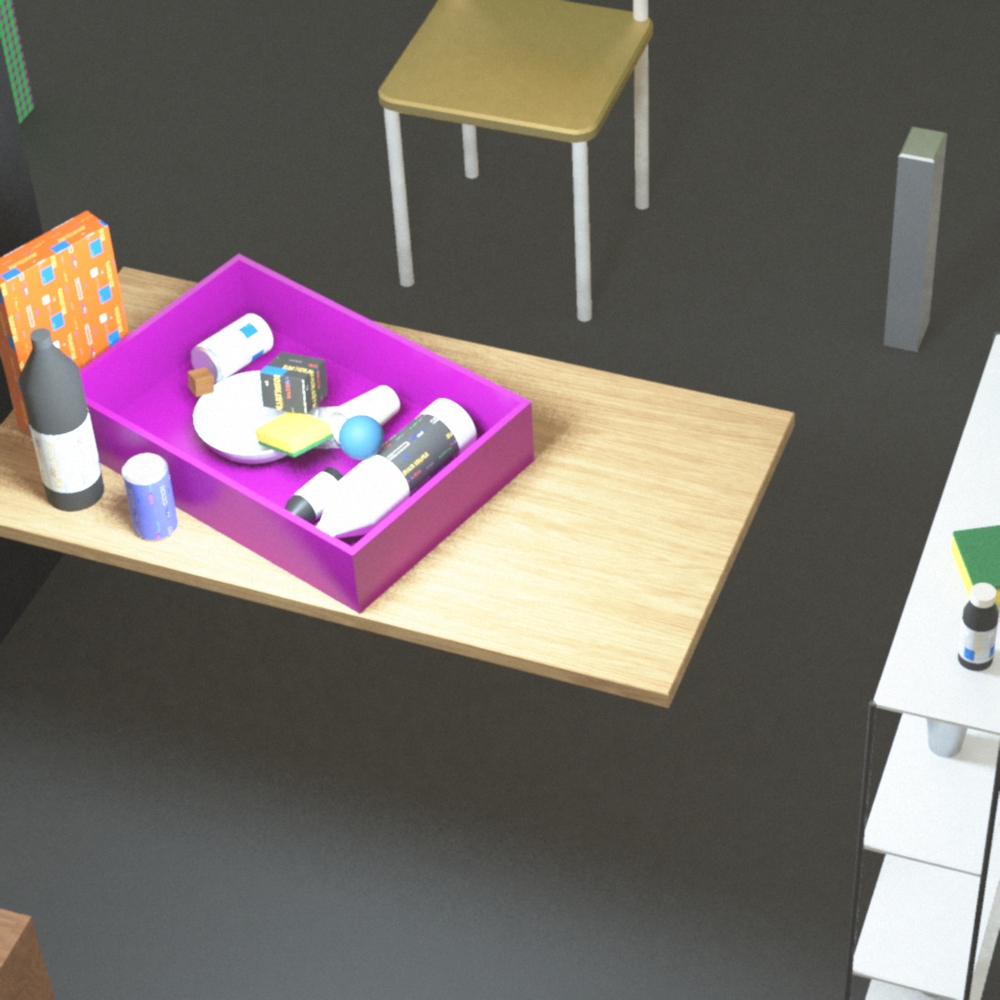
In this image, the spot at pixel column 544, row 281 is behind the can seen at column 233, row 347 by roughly 1.20 metres.
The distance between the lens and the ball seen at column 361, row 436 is 3.66 metres.
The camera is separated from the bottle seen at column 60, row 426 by 3.64 metres.
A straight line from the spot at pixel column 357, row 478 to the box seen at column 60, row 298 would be 0.54 metres long.
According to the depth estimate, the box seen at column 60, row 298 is 3.76 metres from the camera.
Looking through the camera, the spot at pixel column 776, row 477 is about 4.62 metres away.
